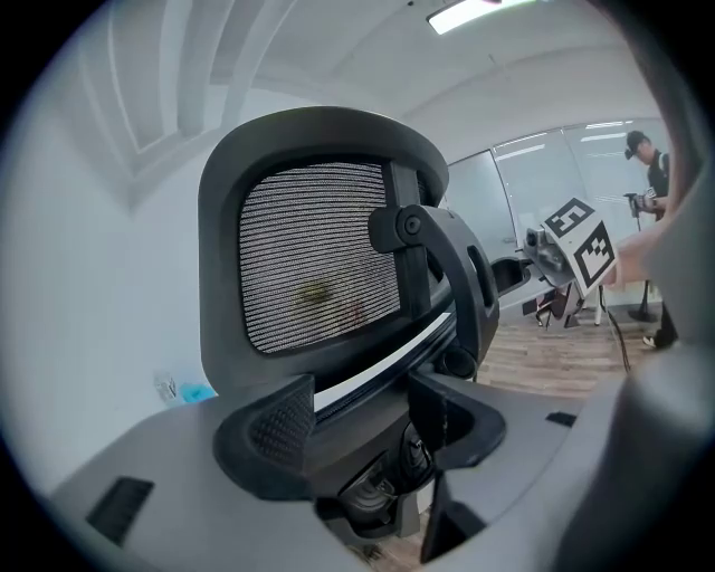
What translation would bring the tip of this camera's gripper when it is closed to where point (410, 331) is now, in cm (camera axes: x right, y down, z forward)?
(2.8, -2.1, 0.4)

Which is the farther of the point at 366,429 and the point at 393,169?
the point at 393,169

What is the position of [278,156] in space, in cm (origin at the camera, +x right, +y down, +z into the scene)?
(-4.6, -7.3, 7.7)

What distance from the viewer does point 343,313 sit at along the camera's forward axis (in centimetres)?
10.4

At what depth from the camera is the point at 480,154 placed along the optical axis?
1.805 meters

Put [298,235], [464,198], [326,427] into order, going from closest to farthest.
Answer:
1. [326,427]
2. [298,235]
3. [464,198]

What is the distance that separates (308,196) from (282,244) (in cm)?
3.4

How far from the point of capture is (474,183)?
2045 millimetres

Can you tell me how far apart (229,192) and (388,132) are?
10.9cm

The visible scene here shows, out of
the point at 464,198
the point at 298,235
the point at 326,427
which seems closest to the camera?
the point at 326,427

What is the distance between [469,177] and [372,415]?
3.122 meters

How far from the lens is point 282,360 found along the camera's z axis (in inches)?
3.39

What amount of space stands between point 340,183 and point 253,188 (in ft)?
0.176

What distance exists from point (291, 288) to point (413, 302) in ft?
0.270

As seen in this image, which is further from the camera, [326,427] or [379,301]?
[379,301]

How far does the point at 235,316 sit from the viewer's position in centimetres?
7.8

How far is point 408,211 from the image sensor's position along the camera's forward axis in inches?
4.01

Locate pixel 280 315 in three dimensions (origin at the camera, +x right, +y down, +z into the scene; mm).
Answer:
(-46, 18, 92)

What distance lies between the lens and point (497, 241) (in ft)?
6.866

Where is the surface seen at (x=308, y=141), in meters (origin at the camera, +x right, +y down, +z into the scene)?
(-0.029, -0.084, 0.078)

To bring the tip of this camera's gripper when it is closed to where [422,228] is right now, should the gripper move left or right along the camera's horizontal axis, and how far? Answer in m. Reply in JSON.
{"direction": "right", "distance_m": 0.032}

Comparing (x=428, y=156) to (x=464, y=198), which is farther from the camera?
(x=464, y=198)

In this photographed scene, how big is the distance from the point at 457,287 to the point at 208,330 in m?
0.144

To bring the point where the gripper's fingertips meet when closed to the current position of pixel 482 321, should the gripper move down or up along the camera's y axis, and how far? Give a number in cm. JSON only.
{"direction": "up", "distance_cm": 3.1}

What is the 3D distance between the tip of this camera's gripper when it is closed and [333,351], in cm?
3.0

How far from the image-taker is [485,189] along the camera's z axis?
1.967 meters

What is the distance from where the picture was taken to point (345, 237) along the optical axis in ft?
0.345
